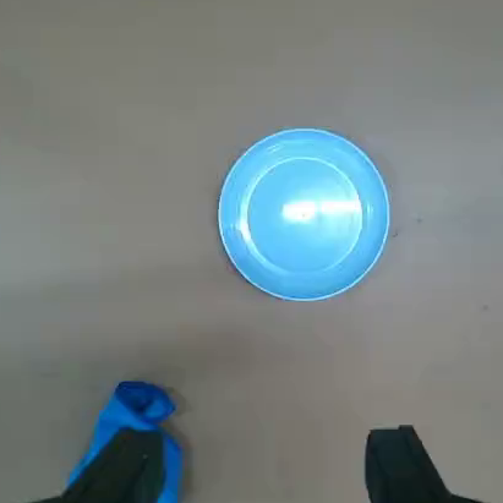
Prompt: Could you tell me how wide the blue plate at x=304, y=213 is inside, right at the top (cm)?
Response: 19

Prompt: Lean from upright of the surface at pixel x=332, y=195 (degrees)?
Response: 89

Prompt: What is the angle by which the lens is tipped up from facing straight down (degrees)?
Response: 5

